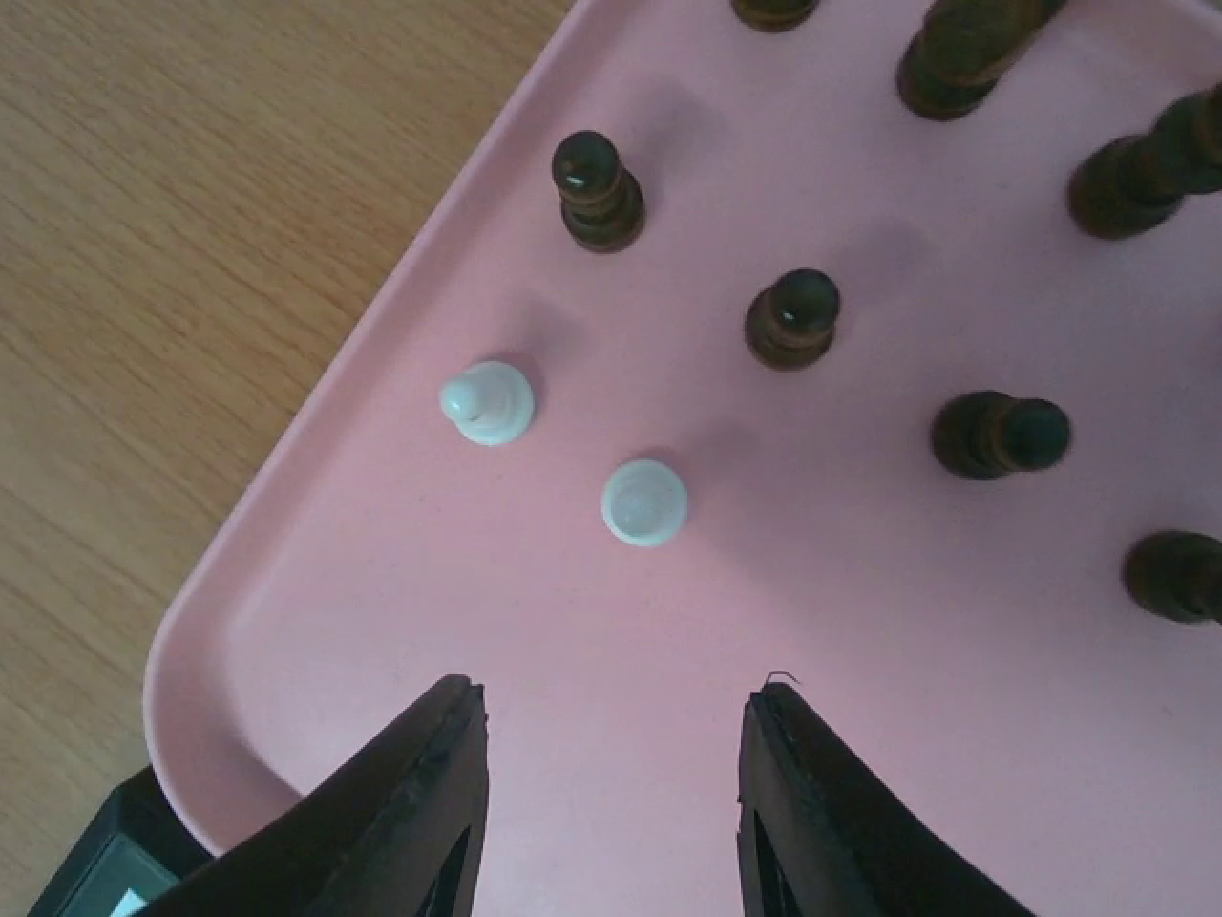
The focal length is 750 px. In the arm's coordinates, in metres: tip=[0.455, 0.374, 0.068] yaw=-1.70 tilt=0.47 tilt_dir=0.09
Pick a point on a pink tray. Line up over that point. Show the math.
Pink tray: pixel (951, 619)
Going straight down, the gripper lands at: (649, 639)
Gap right in the image ≈ 0.055 m
Gap up in the image ≈ 0.005 m
Image right, in the arm's axes = (cos(yaw), sin(yaw)) = (cos(-1.70), sin(-1.70)) = (-0.129, -0.992)
Image up, in the arm's axes = (-sin(yaw), cos(yaw)) = (0.992, -0.129)
Move = gap right × image right + gap up × image up = 0.055 × (-0.129, -0.992) + 0.005 × (0.992, -0.129) = (-0.002, -0.055) m
Target = tip + move = (0.455, 0.374) + (-0.002, -0.055) = (0.453, 0.319) m
Length of the move = √((-0.002)² + (-0.055)²) = 0.055 m
Already lined up (within 0.02 m)? 0.055 ≥ 0.02, so no
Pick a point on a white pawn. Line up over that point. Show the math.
White pawn: pixel (489, 400)
Going straight down, the gripper lands at: (649, 639)
Gap right in the image ≈ -0.028 m
Gap up in the image ≈ 0.045 m
Image right, in the arm's axes = (cos(yaw), sin(yaw)) = (cos(-1.70), sin(-1.70)) = (-0.129, -0.992)
Image up, in the arm's axes = (-sin(yaw), cos(yaw)) = (0.992, -0.129)
Move = gap right × image right + gap up × image up = -0.028 × (-0.129, -0.992) + 0.045 × (0.992, -0.129) = (0.048, 0.022) m
Target = tip + move = (0.455, 0.374) + (0.048, 0.022) = (0.503, 0.396) m
Length of the move = √(0.048² + 0.022²) = 0.053 m
Already lined up (within 0.02 m)? 0.053 ≥ 0.02, so no
